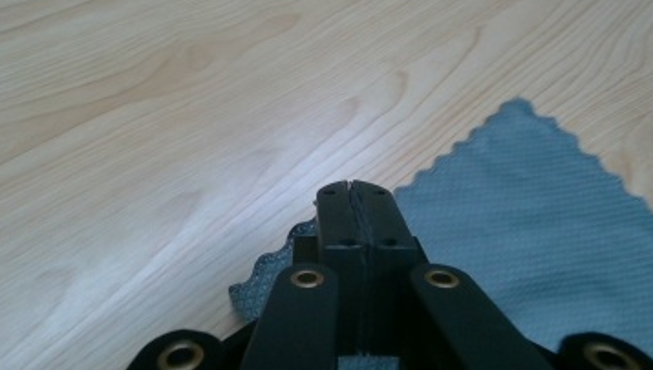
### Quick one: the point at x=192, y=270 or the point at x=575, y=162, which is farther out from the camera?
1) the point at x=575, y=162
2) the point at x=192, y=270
1)

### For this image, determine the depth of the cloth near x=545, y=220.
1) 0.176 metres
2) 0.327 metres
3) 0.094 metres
1)

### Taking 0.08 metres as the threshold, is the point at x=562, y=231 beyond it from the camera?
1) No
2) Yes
2)

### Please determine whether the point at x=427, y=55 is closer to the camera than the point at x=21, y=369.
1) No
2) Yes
1)

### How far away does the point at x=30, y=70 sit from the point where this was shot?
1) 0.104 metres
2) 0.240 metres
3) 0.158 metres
3)

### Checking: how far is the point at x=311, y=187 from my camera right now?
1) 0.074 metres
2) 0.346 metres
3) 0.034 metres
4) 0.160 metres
4)

